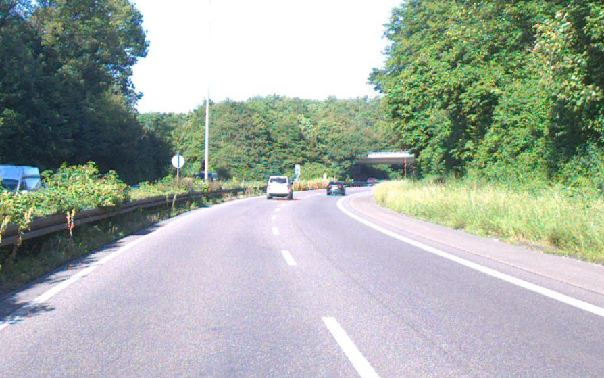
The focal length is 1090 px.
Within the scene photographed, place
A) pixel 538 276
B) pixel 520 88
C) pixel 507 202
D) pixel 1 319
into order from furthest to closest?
pixel 520 88, pixel 507 202, pixel 538 276, pixel 1 319

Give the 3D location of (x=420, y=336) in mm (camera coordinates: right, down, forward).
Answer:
(1208, 1431, 11202)

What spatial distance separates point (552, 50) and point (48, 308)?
2437 centimetres

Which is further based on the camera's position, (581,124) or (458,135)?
(458,135)

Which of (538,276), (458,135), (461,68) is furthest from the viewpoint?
(458,135)

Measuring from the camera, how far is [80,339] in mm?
10426

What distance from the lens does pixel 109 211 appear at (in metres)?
28.2

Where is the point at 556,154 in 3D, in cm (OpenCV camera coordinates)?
(960, -123, 4157)

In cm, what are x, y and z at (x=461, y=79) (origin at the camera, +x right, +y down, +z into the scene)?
(810, -531, 5562)

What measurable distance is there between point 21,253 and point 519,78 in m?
39.8

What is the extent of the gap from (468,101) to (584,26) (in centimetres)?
1916

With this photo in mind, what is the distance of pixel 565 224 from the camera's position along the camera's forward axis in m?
26.3

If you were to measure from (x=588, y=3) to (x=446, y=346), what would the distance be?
23475 mm

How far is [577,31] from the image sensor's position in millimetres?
34485

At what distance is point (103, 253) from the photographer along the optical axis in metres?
22.4

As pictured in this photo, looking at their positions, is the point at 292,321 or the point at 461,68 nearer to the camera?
the point at 292,321

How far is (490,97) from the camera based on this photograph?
184ft

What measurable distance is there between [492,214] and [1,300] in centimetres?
2259

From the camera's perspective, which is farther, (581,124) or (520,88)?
(520,88)

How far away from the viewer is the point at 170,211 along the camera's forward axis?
148 ft

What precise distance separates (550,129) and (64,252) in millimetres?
27995

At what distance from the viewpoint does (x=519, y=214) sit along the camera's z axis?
32863mm

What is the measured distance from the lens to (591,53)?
34.8 m
